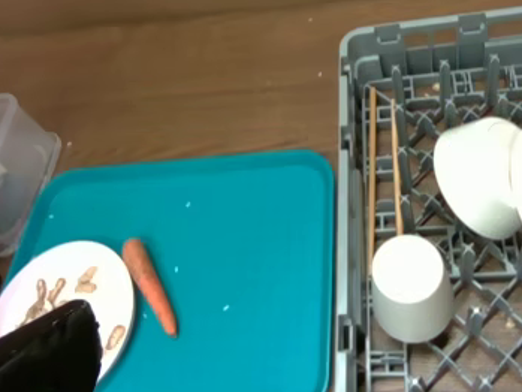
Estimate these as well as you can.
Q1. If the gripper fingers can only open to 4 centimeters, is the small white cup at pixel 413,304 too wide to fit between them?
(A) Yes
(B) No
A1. A

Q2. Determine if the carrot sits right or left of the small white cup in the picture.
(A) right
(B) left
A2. B

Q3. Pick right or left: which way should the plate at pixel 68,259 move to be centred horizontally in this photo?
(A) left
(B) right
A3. B

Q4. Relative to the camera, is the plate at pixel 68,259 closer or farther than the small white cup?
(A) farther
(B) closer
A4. A

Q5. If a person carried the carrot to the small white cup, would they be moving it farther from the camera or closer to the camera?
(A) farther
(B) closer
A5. B

